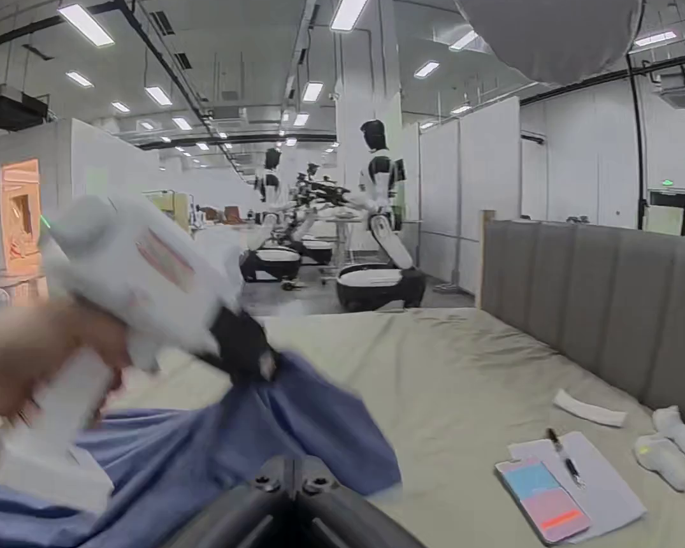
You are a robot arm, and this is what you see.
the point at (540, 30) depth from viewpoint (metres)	1.039
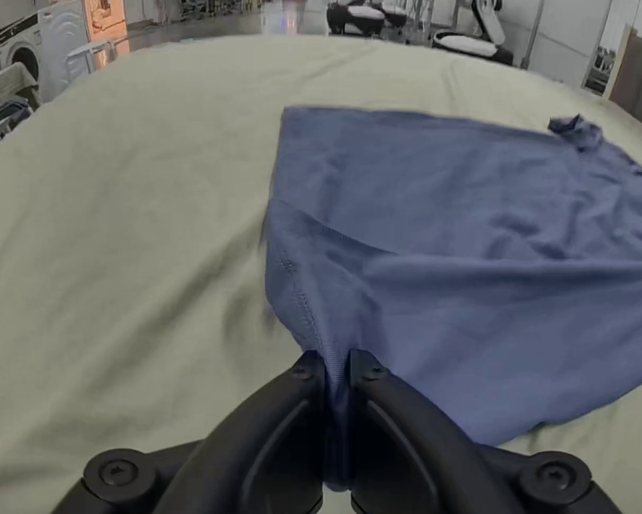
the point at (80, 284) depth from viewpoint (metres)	0.181
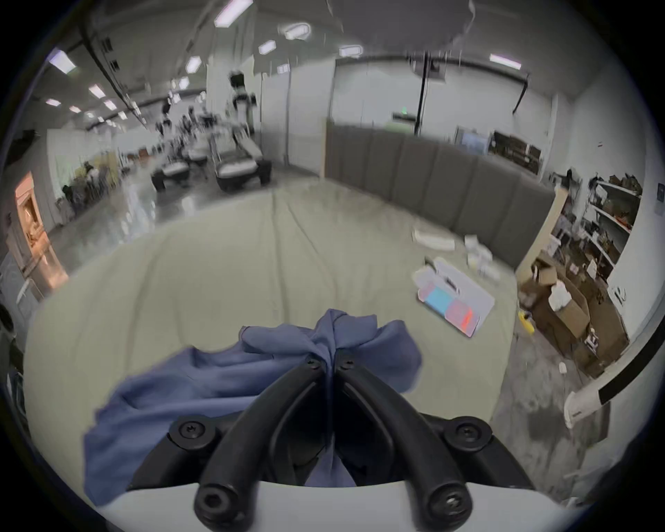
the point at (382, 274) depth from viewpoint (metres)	0.481
